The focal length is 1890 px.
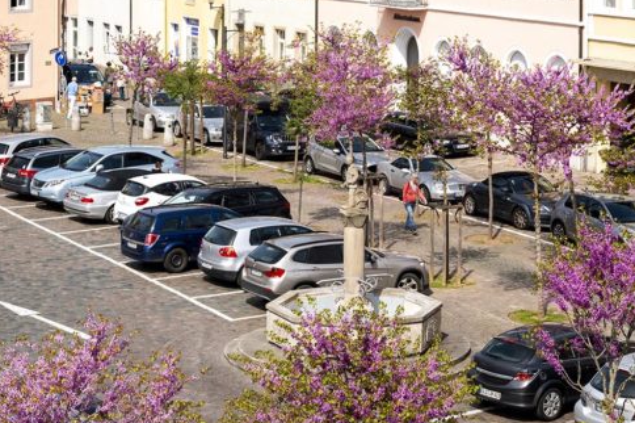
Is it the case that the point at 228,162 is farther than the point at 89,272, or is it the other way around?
the point at 228,162

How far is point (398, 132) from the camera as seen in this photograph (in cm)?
5625

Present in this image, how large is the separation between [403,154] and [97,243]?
25.6 ft

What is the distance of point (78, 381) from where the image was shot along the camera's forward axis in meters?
20.2

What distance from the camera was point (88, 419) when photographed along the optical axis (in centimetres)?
2034

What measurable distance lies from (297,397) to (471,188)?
29306 mm

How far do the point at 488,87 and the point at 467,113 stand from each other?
2.71 feet

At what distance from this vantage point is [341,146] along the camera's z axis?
2003 inches

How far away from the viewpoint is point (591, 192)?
49360 millimetres

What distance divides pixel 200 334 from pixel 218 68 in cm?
2164

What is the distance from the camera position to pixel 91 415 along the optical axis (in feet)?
67.0

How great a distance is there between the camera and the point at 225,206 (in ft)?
145

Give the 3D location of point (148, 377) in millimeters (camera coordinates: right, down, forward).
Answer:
(-1867, 1837, 20818)

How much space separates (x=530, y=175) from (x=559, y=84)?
271 cm

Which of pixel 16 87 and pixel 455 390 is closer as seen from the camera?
pixel 455 390

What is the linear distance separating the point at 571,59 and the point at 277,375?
123 ft

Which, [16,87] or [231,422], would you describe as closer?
[231,422]

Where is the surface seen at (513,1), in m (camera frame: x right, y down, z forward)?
(6.18, -6.60, 59.98)

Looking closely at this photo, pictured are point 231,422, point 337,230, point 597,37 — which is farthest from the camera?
point 597,37

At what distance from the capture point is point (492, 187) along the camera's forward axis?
156 feet

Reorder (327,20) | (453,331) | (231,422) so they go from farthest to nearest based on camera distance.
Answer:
1. (327,20)
2. (453,331)
3. (231,422)

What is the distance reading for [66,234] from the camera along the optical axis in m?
47.5

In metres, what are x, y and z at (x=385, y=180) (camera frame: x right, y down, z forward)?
(1.88, -0.86, 52.68)
